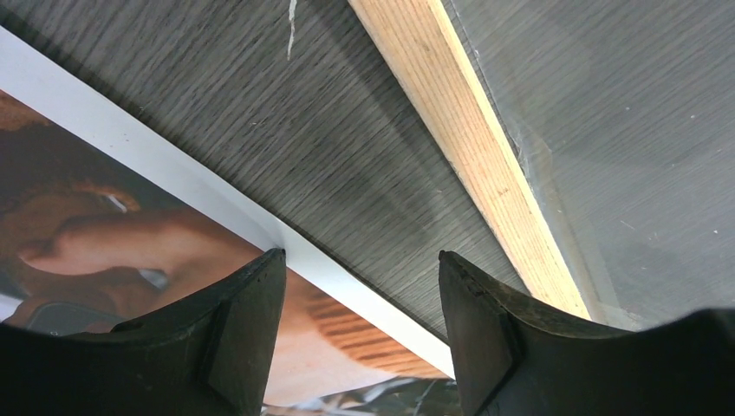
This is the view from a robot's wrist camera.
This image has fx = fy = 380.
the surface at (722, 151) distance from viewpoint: 14.8 cm
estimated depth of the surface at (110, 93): 10.6 cm
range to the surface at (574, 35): 11.3 cm
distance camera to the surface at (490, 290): 9.8 cm
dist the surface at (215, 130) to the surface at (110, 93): 2.9 cm
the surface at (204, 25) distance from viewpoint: 9.9 cm
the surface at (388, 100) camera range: 11.8 cm
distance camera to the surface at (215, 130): 11.7 cm
